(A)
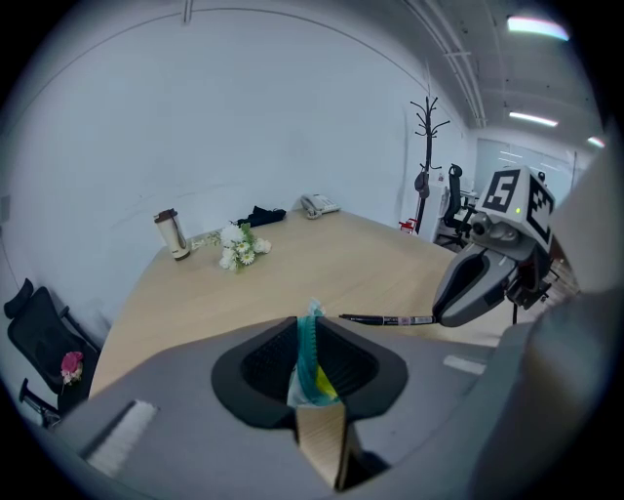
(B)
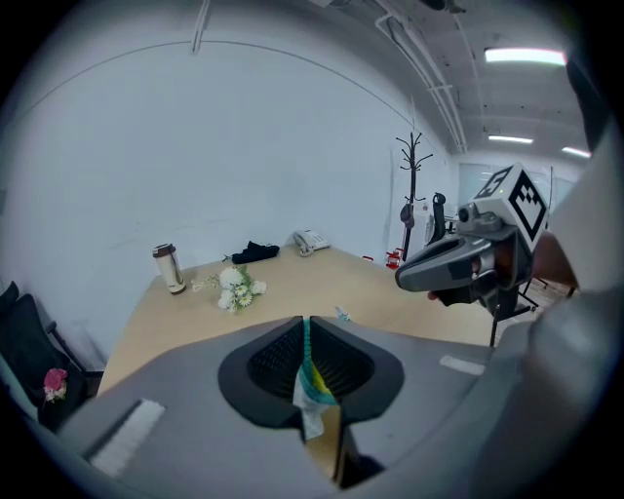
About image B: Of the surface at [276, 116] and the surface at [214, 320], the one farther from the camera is the surface at [276, 116].
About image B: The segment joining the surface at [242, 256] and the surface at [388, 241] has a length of 160.5 centimeters.
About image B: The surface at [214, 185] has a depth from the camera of 62.5 centimeters.
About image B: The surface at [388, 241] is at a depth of 165.6 centimeters.
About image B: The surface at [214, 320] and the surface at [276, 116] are 103.3 centimeters apart.
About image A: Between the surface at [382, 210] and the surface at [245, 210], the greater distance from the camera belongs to the surface at [382, 210].
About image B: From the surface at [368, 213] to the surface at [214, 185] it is 125.6 centimeters.
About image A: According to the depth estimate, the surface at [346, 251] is 43.4 centimeters from the camera.
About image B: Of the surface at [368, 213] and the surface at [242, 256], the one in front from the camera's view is the surface at [242, 256].
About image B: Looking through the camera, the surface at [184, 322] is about 31.8 centimeters away.
